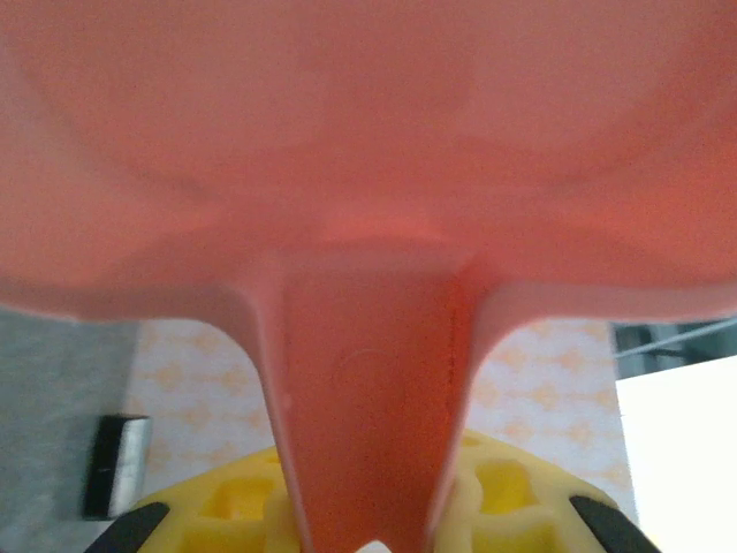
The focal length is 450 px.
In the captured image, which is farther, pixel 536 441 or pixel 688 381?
pixel 688 381

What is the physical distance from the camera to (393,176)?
0.08 m

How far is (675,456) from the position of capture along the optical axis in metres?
1.44

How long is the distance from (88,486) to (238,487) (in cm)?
73.9

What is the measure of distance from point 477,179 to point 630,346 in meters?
2.52

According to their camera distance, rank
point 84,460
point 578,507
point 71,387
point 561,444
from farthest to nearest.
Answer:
point 561,444 → point 84,460 → point 71,387 → point 578,507

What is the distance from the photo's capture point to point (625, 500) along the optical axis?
80.9 centimetres

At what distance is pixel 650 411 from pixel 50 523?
1.70 metres

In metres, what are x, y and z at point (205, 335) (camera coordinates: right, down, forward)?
(-0.308, 0.114, 0.885)

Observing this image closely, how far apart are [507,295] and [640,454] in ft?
5.91

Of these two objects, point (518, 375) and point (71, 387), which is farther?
point (518, 375)

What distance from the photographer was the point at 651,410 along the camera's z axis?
1.55 metres

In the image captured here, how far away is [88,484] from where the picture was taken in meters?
0.64

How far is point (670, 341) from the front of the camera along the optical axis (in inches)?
86.92

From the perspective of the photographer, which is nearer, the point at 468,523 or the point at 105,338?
the point at 468,523

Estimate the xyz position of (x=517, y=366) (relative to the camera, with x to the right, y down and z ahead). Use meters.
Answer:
(0.304, 0.175, 0.888)

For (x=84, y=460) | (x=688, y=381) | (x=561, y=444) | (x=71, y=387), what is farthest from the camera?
(x=688, y=381)

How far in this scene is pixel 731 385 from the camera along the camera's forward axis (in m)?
1.45

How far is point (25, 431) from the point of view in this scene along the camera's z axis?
0.51 metres

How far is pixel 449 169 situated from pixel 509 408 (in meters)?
0.87

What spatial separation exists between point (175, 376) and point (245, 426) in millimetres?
168

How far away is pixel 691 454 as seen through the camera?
1.42 m

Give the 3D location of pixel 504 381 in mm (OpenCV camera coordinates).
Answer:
(276, 202, 877)
